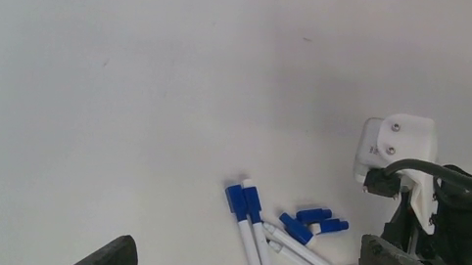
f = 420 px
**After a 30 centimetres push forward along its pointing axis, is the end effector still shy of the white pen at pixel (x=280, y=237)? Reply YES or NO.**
NO

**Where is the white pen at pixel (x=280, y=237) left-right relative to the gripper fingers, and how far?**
right: 2.8 centimetres

